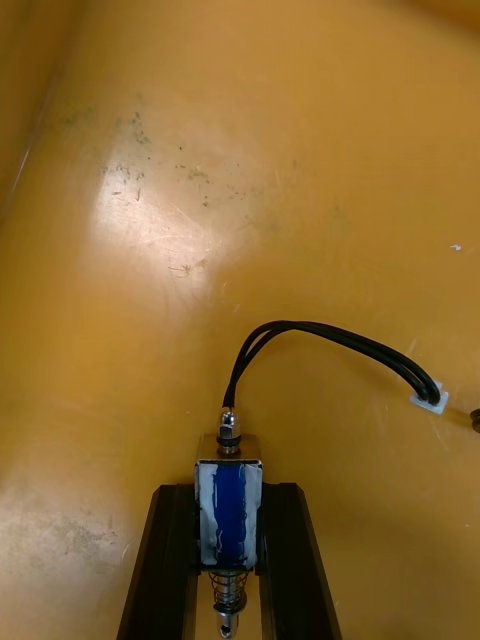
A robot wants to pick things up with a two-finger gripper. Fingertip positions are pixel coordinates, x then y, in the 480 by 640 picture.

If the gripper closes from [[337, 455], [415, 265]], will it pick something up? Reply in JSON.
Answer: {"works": true}

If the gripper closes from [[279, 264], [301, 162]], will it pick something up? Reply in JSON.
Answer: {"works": false, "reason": "misses"}

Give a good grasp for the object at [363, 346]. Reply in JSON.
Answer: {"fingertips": [[346, 402], [408, 310]]}

